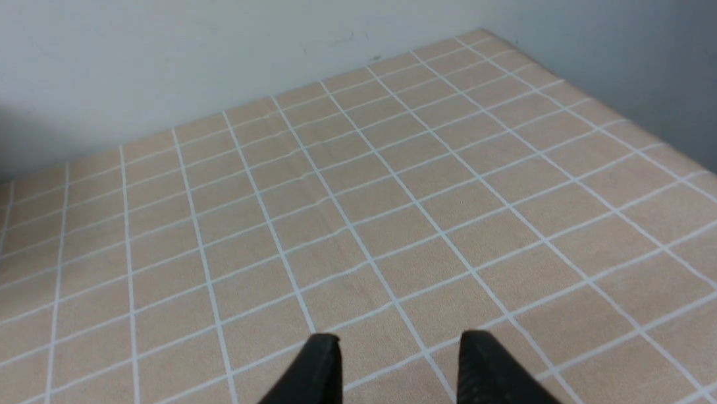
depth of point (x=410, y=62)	58.1 cm
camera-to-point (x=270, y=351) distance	31.9 cm
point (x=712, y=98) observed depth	76.3 cm
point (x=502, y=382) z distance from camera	9.1 cm
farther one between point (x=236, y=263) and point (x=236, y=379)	Point (x=236, y=263)
